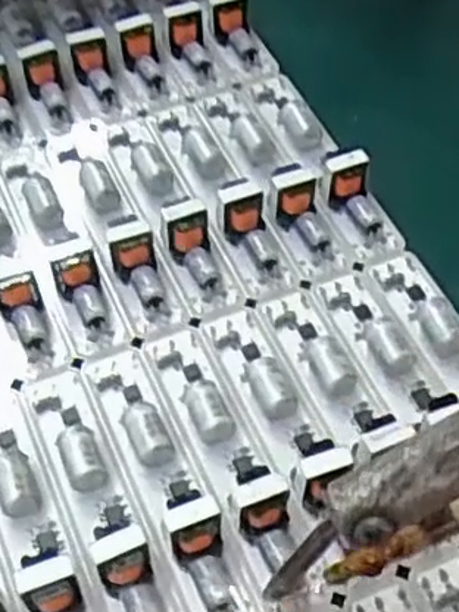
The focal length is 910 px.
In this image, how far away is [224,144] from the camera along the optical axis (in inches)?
10.23

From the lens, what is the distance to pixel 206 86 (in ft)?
0.906

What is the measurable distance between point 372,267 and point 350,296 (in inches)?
0.48

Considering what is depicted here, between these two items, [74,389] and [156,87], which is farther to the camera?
[156,87]

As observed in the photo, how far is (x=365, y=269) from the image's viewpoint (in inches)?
9.16

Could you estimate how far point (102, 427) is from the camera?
20.3 cm

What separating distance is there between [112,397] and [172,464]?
0.074ft

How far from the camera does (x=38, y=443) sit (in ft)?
0.653

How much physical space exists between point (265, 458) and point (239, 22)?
0.146m

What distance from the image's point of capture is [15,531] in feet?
0.611

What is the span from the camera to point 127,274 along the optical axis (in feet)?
0.744

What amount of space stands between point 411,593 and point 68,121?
6.43 inches

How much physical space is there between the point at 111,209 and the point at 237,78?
0.064 metres

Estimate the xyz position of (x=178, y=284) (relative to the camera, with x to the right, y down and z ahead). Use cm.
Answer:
(-1.3, -0.5, 22.8)

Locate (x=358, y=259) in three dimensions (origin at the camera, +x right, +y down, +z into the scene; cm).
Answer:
(3.3, -1.2, 23.6)

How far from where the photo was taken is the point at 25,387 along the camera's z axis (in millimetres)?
210

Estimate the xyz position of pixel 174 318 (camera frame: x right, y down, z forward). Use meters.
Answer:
(-0.014, 0.003, 0.222)

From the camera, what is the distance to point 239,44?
28.2cm
